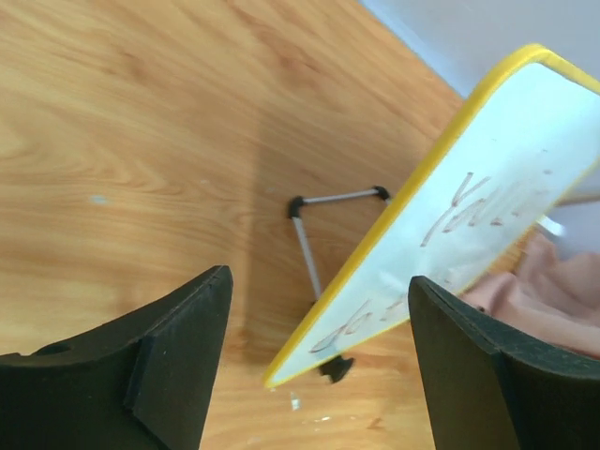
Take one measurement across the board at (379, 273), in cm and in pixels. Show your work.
Actual size: about 26.9 cm
Endpoints: (264, 383), (588, 76)
Size in pixels = sqrt((588 - 264)^2 + (383 - 76)^2) = 446 px
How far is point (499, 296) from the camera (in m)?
0.543
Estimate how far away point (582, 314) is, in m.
0.683
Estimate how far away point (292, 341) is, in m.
0.255
